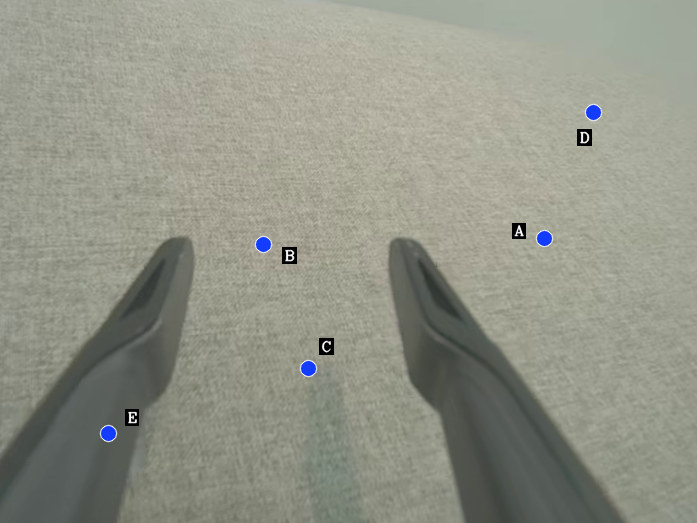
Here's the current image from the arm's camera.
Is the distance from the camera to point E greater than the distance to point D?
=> Nope
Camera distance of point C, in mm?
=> Roughly 132 mm
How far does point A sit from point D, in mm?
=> Roughly 160 mm
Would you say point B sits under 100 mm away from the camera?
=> Nope
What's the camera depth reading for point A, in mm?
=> Roughly 207 mm
